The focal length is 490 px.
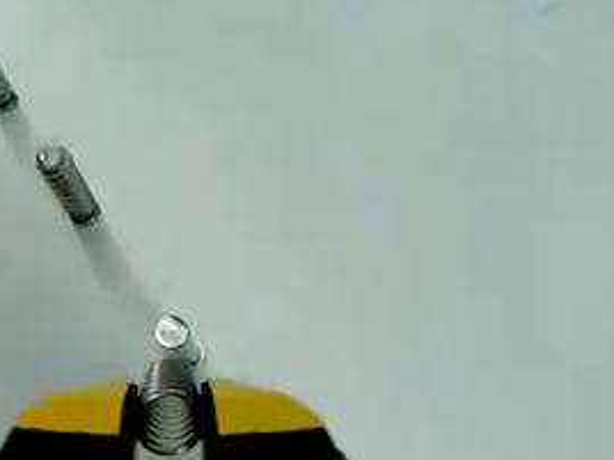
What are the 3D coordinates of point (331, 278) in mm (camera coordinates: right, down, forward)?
(12, 23, 233)

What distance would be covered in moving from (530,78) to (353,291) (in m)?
0.202

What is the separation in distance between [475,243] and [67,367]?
212mm

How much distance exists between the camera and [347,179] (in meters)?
0.255

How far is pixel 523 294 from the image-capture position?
0.796ft

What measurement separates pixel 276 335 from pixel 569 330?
164mm

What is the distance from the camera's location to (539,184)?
27.1cm

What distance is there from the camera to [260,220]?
0.240 m

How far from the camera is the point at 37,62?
261 mm

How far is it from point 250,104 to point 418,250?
0.404ft

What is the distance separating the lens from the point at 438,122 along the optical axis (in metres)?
0.278

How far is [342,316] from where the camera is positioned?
0.226 metres

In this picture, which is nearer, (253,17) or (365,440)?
(365,440)

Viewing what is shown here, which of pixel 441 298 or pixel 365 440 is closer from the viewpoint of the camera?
pixel 365 440

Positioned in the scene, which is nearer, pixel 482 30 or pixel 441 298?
pixel 441 298

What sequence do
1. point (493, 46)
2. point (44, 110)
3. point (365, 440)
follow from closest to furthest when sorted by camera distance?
1. point (365, 440)
2. point (44, 110)
3. point (493, 46)

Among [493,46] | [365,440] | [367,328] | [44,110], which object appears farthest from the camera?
[493,46]

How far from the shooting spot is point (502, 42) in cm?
31.5

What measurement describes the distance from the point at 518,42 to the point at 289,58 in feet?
0.589

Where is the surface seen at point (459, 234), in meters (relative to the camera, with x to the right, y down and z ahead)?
(0.083, 0.004, 0.251)

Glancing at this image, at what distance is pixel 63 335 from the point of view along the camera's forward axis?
20.2cm

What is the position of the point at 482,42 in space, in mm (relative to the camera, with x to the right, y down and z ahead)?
(132, -125, 312)
